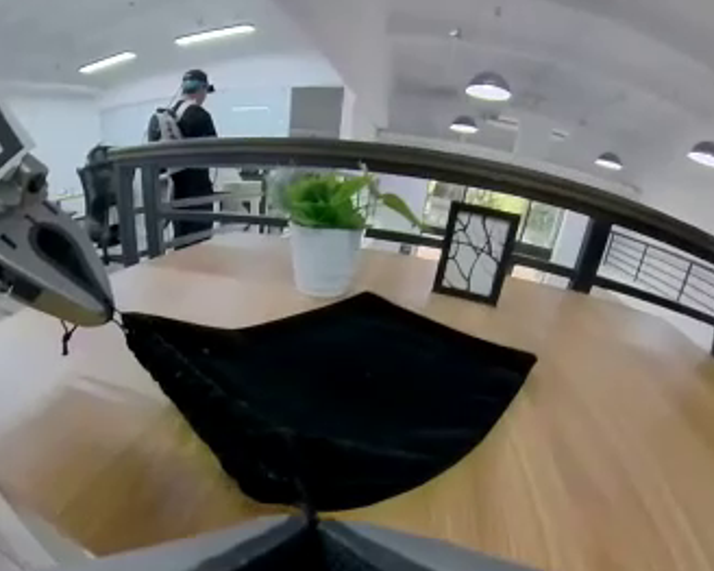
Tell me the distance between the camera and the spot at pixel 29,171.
The camera is 6.7 in from the spot at pixel 29,171.
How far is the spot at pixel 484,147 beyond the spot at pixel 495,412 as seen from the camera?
My estimate is 227.7 in.
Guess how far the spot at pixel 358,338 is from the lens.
I'd estimate 13.5 in.
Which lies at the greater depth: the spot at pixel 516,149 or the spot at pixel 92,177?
The spot at pixel 516,149 is further away.
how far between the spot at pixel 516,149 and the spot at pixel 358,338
I get 267.1 in.
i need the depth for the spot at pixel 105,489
I'd estimate 5.1 in.
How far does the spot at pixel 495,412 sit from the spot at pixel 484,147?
About 266.5 in.
